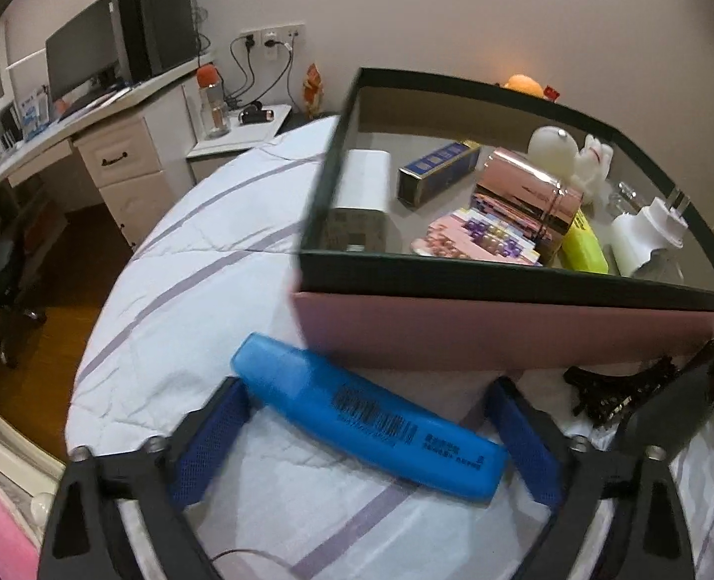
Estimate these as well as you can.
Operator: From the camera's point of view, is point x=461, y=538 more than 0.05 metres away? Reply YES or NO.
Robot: YES
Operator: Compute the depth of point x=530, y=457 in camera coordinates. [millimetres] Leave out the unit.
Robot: 69
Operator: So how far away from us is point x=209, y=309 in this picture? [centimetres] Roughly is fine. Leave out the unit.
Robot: 13
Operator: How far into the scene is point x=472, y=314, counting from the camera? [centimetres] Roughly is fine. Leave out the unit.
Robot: 8
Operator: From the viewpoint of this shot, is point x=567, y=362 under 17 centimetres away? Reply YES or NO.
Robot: YES
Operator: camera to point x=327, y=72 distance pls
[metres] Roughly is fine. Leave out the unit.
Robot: 0.95
